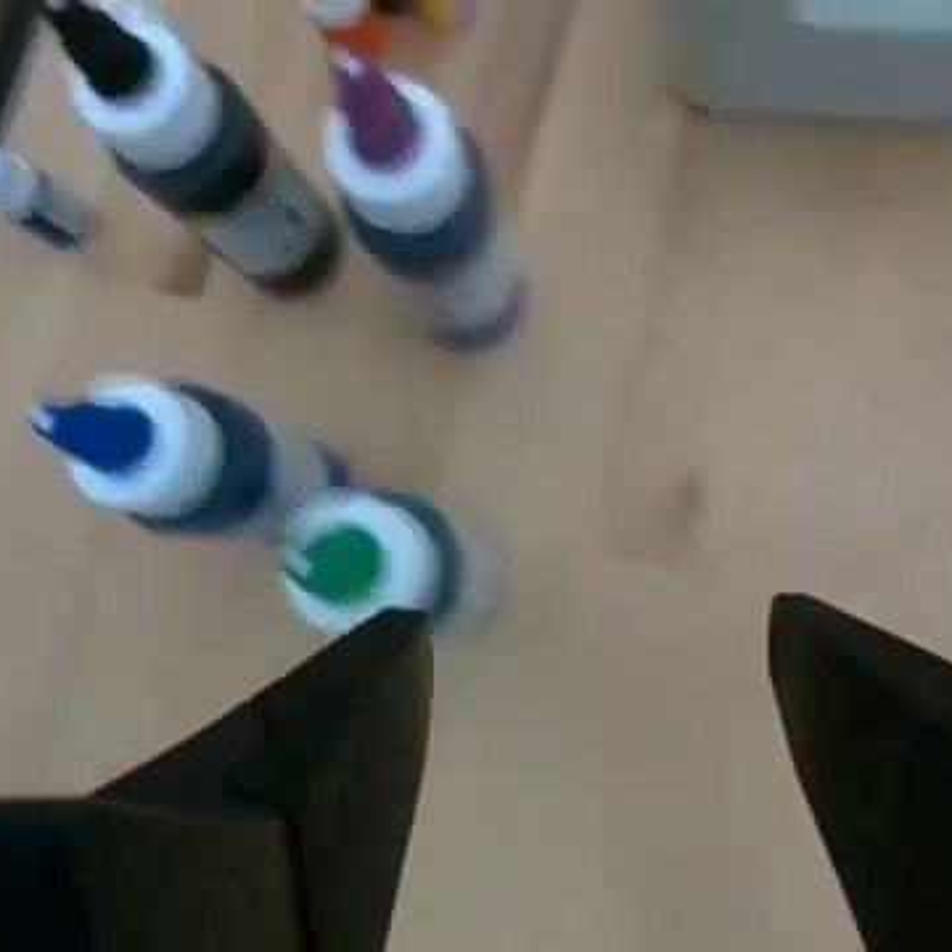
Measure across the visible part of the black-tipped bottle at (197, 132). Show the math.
Actual span ≈ 3.2 cm
Opposite edges: (135, 184), (241, 97)
Apparent span = √((241 − 135)² + (184 − 97)²) = 137 px
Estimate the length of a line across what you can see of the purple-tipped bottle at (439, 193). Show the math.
Actual span ≈ 3.3 cm
Opposite edges: (349, 225), (489, 176)
Apparent span = √((489 − 349)² + (225 − 176)²) = 148 px
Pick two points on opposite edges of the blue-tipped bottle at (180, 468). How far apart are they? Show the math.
Actual span ≈ 3.1 cm
Opposite edges: (154, 527), (215, 392)
Apparent span = √((215 − 154)² + (527 − 392)²) = 148 px
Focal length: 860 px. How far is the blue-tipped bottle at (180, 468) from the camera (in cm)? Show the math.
Distance = focal length × actual span / apparent span = 860 × 3.1 / 148 = 18.0 cm
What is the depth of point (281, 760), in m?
0.065
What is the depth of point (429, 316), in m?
0.235
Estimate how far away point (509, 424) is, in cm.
25.7
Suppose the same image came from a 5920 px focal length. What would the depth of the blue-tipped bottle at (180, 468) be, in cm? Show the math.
Distance = focal length × actual span / apparent span = 5920 × 3.1 / 148 = 124.0 cm
